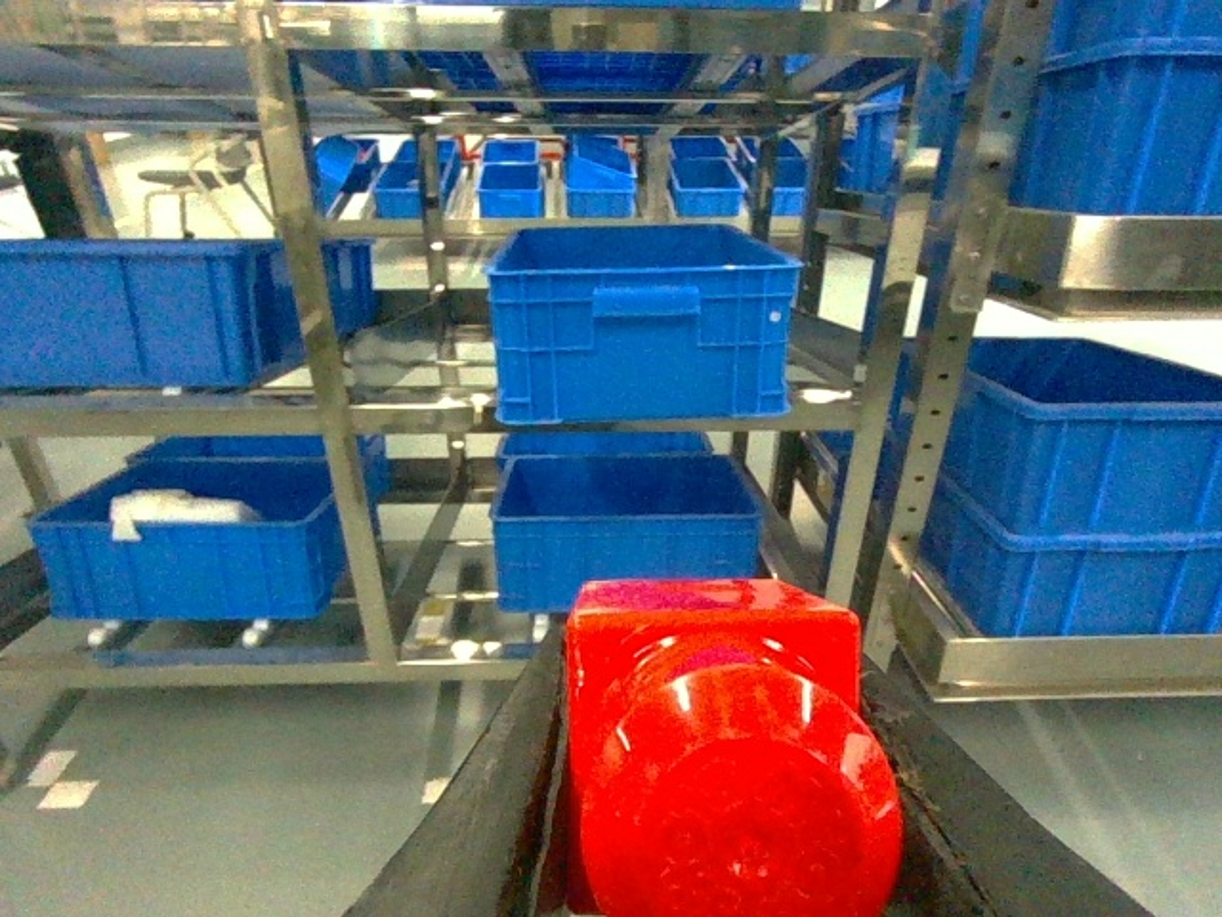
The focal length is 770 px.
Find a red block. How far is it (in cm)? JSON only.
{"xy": [736, 793], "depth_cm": 6.3}
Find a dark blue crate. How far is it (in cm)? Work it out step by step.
Pixel: (634, 319)
Opposite edges: (493, 327), (787, 319)
Apparent span = sqrt((787 - 493)^2 + (327 - 319)^2) = 294 px
Actual span ≈ 30.1 cm
Distance = focal length * actual span / apparent span = 770 * 30.1 / 294 = 78.8 cm
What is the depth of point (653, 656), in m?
0.078
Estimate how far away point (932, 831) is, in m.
0.066
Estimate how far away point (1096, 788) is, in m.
1.251
